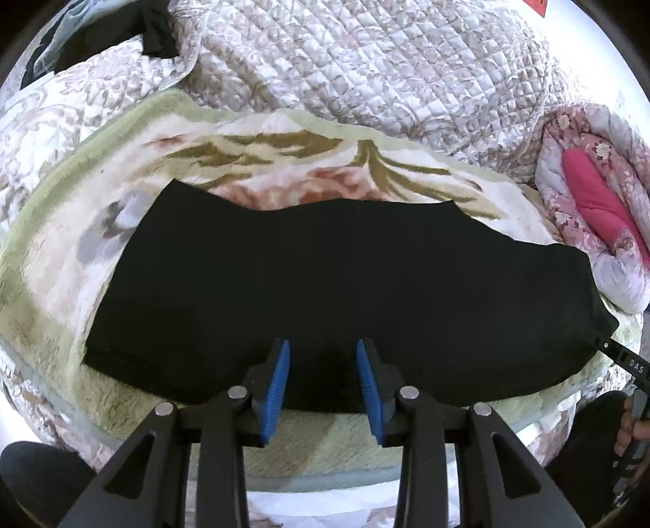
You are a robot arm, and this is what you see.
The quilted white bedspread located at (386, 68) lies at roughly 0.338 meters from the camera.
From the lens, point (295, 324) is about 0.148 meters away.
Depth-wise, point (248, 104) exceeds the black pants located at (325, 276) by 0.204 meters.
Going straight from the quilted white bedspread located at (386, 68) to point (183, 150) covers 0.398 meters.
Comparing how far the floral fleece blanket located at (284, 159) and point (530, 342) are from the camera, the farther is the floral fleece blanket located at (284, 159).
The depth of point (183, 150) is 0.215 meters.
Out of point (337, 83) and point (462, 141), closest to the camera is point (337, 83).
